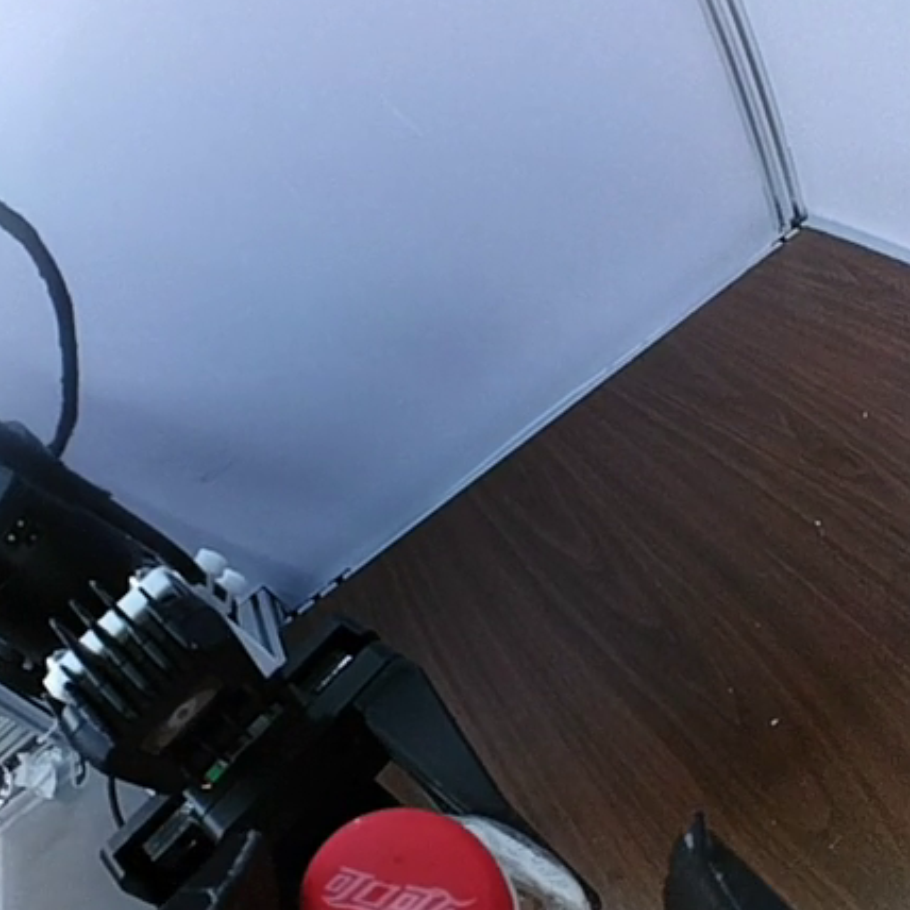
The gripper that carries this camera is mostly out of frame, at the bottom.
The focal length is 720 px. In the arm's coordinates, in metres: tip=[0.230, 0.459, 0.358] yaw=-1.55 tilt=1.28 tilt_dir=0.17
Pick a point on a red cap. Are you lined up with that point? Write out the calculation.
Red cap: pixel (409, 906)
Where the gripper would land, going straight down: (471, 875)
Gap right in the picture ≈ -0.005 m
Gap up in the picture ≈ -0.006 m
Picture right, in the arm's axes = (cos(yaw), sin(yaw)) = (cos(-1.55), sin(-1.55)) = (0.021, -1.000)
Picture up, in the arm's axes = (-sin(yaw), cos(yaw)) = (1.000, 0.021)
Move = gap right × picture right + gap up × picture up = -0.005 × (0.021, -1.000) + (-0.006) × (1.000, 0.021) = (-0.006, 0.005) m
New position = tip + move = (0.230, 0.459) + (-0.006, 0.005) = (0.224, 0.464) m
Length of the move = √((-0.006)² + 0.005²) = 0.008 m
Lined up (within 0.02 m)? 0.008 < 0.02, so yes
